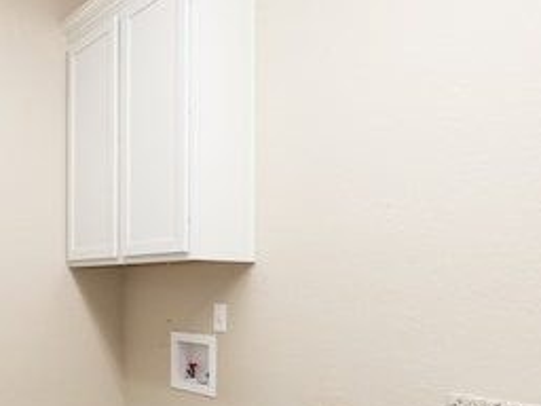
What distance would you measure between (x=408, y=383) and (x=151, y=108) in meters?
1.34

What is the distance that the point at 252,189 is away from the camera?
2196 millimetres

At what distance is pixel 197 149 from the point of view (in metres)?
2.02

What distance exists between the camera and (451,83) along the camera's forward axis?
1.76 m

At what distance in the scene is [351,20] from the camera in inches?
79.0

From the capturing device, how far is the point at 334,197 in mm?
1968

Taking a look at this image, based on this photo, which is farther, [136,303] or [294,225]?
[136,303]

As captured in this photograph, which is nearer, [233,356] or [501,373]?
[501,373]

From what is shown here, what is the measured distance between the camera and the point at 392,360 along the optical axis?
177cm

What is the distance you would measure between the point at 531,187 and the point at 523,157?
0.08 meters

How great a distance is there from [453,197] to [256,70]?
92 cm

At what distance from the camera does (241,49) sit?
2219 millimetres

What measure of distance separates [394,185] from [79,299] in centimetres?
159

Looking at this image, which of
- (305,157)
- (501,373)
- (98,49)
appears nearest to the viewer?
(501,373)

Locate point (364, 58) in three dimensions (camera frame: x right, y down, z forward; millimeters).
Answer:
(276, -448, 1956)

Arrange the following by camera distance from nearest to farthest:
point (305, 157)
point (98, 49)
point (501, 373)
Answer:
point (501, 373)
point (305, 157)
point (98, 49)

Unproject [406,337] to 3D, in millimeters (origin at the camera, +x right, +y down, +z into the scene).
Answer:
(397, 417, 1754)

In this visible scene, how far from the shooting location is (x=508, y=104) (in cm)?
166

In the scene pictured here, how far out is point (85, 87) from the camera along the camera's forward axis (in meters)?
2.54

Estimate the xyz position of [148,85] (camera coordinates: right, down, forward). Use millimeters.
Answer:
(-488, -448, 2197)

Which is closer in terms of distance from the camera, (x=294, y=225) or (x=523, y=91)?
(x=523, y=91)

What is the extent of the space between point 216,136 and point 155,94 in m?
0.31

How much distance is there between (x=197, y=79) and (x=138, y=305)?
1.18 meters
